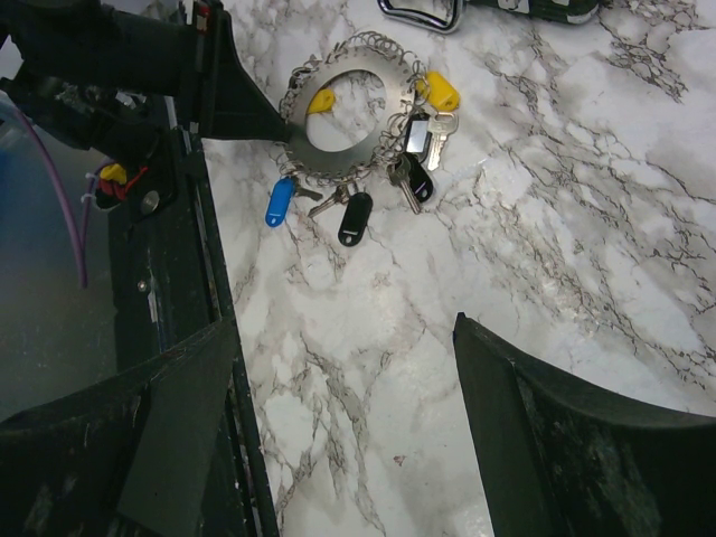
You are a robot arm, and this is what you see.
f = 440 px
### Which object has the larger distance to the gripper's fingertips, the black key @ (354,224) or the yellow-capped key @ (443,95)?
the yellow-capped key

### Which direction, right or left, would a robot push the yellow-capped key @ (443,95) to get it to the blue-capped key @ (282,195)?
left

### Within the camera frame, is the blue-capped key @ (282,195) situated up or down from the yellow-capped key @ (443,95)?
down

